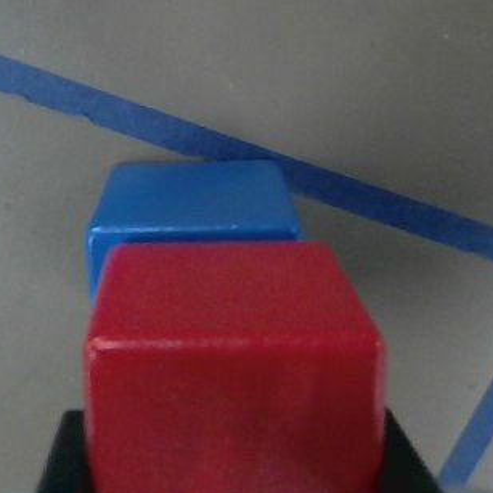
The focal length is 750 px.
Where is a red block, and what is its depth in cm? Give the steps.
Location: (235, 355)
Endpoints: (87, 403), (382, 403)
Apparent size = 382 - 87 = 295 px
Real size ≈ 4.9 cm
Depth = focal length · real size / apparent size = 750 · 4.9 / 295 = 12.5 cm
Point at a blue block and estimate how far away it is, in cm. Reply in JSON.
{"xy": [206, 215], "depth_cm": 17.2}
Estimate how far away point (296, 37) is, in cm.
20.1
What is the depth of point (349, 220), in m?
0.216
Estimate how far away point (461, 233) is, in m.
0.216
